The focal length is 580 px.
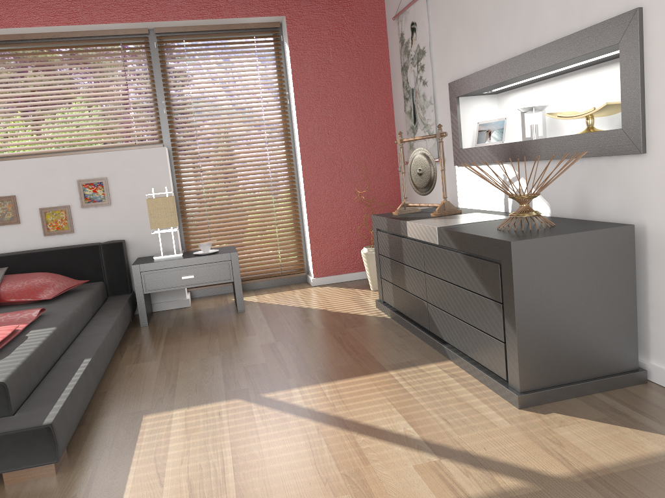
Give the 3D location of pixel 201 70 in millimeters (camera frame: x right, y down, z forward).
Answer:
(-1025, -1401, 4510)

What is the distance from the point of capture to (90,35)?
423 cm

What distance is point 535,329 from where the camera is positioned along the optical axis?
6.78ft

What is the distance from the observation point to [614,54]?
7.84ft

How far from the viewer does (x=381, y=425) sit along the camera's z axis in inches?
80.6

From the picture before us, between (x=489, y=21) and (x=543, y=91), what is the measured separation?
0.46m

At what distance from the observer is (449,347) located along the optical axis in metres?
2.66

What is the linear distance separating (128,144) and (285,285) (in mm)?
1647

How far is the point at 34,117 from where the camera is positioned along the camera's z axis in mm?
4243

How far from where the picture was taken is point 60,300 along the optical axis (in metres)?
3.42

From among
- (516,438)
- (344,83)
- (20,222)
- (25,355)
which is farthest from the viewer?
(344,83)

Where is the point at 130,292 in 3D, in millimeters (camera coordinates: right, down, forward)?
(-1432, 306, 4077)

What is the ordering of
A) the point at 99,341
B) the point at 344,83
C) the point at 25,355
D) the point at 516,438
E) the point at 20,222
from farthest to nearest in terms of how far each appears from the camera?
the point at 344,83 → the point at 20,222 → the point at 99,341 → the point at 25,355 → the point at 516,438

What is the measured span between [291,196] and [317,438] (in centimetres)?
293

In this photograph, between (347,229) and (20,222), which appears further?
(347,229)

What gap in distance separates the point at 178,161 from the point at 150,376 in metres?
2.14

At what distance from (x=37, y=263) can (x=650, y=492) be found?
3.76m

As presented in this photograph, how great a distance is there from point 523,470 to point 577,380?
1.96 ft

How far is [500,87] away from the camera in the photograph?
3.30m

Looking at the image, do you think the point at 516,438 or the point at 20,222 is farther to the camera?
the point at 20,222

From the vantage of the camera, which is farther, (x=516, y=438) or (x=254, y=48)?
(x=254, y=48)

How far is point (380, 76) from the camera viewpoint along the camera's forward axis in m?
4.59

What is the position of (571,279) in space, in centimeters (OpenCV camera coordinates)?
(86, 11, 208)
